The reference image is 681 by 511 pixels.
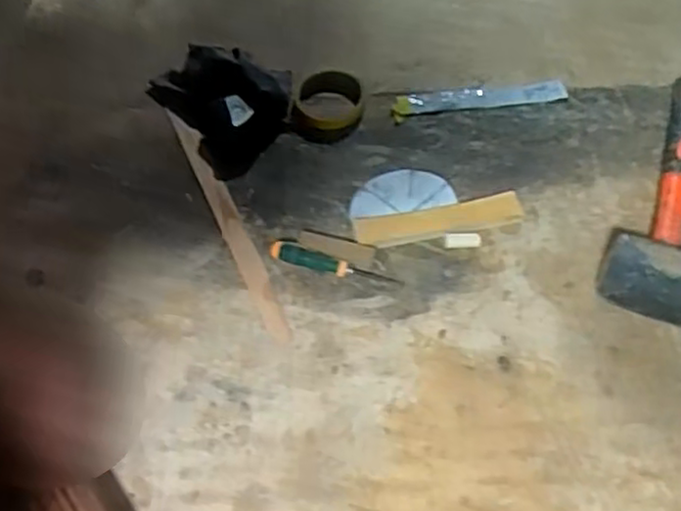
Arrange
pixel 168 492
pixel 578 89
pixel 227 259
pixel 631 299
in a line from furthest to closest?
pixel 578 89, pixel 227 259, pixel 631 299, pixel 168 492

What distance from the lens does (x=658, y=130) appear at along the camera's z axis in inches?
34.62

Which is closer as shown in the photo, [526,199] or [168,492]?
[168,492]

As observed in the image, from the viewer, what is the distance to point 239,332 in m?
0.721

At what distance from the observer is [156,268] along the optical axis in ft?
2.520

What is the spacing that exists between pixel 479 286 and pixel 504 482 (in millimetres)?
204

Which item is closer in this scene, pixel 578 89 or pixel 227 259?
pixel 227 259

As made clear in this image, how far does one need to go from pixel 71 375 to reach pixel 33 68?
1.549ft

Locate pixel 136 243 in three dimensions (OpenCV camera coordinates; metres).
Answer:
(-0.223, -0.013, 0.792)

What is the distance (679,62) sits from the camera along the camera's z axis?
0.961m

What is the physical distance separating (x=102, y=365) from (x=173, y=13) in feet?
1.823

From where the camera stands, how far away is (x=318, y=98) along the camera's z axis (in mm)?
909

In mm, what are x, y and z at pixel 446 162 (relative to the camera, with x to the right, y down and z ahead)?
(125, -110, 855)

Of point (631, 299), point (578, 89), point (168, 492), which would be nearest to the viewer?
point (168, 492)

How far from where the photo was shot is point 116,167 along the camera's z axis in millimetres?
860

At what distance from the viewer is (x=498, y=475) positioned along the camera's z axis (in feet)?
2.094

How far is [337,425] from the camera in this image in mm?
667

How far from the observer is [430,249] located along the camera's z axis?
777 millimetres

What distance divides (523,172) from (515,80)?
0.138 meters

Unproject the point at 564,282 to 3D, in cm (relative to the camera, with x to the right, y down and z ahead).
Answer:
(23.4, 2.8, 75.6)

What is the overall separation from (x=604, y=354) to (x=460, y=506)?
8.40 inches

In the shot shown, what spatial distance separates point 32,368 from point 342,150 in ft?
1.372

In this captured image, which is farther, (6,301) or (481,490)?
(6,301)
